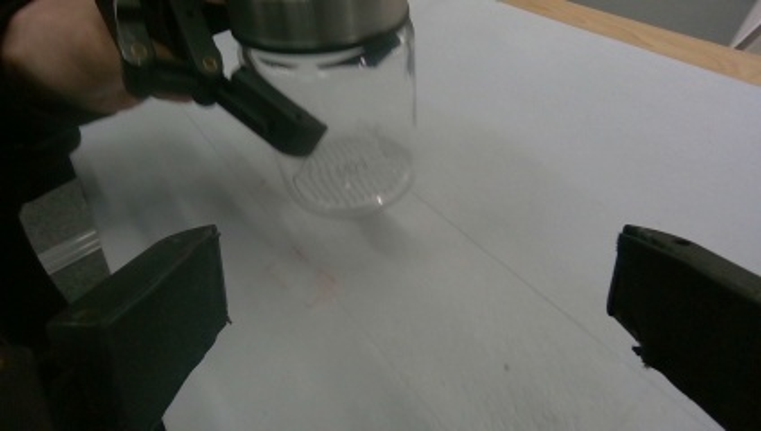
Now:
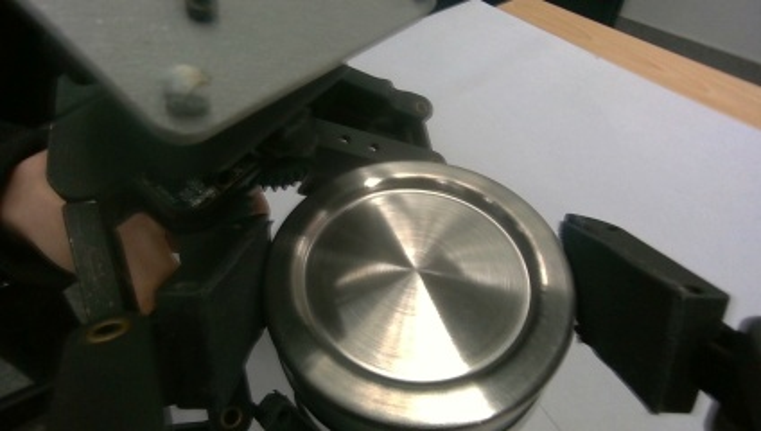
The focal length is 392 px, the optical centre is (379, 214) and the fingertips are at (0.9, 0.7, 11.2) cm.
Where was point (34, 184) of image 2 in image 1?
[33, 18]
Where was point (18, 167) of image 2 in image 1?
[13, 18]
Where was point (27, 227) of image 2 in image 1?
[29, 54]
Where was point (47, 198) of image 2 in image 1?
[54, 19]
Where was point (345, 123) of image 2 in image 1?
out of view
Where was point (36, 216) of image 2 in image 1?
[39, 41]
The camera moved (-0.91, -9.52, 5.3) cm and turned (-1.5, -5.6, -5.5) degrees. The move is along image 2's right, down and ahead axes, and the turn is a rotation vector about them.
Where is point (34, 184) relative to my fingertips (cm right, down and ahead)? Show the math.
Match in image 1: (33, 18)
Lens distortion: small
With the camera's turn undone = (33, 18) rotated by (1.5, 5.6, 5.5) degrees = (111, -9)
Shift in y = -9 - 184 = -193 px
Pixels from centre = -9 - 214 = -223 px
Depth = (focal length * move down - pixels from centre * move ahead) / shift = (392 * (-9.52) - (-223) * 5.3) / (-193) = (-3731.84 - (-1181.9)) / (-193) = -2549.94 / (-193) = 13.2 cm
Right of the camera ~ -11.8 cm
Down from the camera ~ -1.1 cm
Offset = (right, down, depth) - fingertips = (-11.8, -1.1, 13.2) - (0.9, 0.7, 11.2) = (-12.7, -1.8, 2.0) cm
Would closing now pinch that exact spot? no
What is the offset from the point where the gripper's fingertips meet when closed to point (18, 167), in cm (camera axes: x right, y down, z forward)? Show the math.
Match in image 1: (13, 18)
Lens distortion: small
With the camera's turn undone = (13, 18) rotated by (1.5, 5.6, 5.5) degrees = (93, -9)
Shift in y = -9 - 167 = -176 px
Pixels from centre = -9 - 214 = -223 px
Depth = (focal length * move down - pixels from centre * move ahead) / shift = (392 * (-9.52) - (-223) * 5.3) / (-176) = (-3731.84 - (-1181.9)) / (-176) = -2549.94 / (-176) = 14.5 cm
Right of the camera ~ -13.5 cm
Down from the camera ~ -1.8 cm
Offset = (right, down, depth) - fingertips = (-13.5, -1.8, 14.5) - (0.9, 0.7, 11.2) = (-14.4, -2.5, 3.3) cm
Would closing now pinch that exact spot? no
